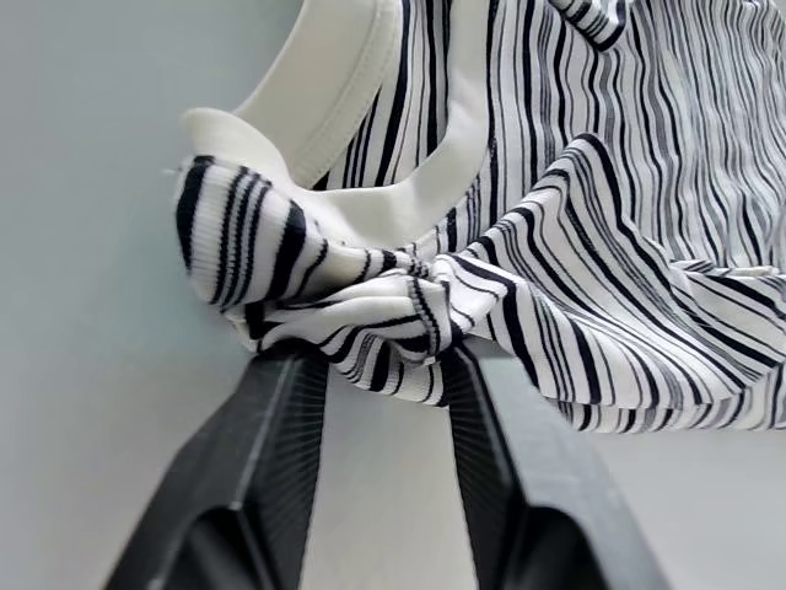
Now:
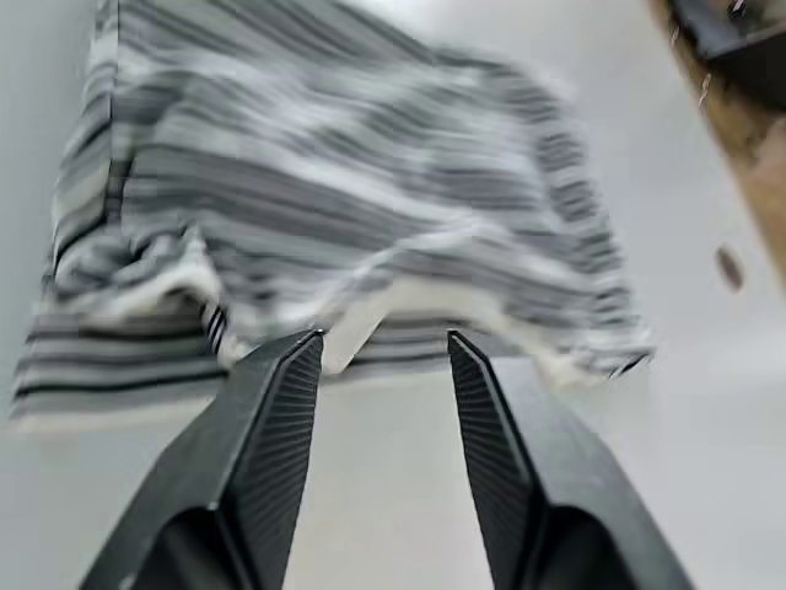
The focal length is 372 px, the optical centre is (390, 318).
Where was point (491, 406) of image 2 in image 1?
on the gripper
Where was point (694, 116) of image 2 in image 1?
out of view
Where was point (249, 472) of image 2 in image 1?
on the gripper
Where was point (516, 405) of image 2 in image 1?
on the gripper
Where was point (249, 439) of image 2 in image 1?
on the gripper
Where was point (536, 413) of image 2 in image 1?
on the gripper
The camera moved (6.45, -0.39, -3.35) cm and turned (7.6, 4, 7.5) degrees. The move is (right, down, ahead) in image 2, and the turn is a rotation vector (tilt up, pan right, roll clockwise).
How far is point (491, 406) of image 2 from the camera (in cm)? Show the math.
Match in image 1: it moves with the camera, so can't triangulate
Estimated depth ≈ 6.7 cm
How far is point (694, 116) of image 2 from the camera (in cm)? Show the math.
Match in image 1: out of view, so can't triangulate
Estimated depth ≈ 45.0 cm
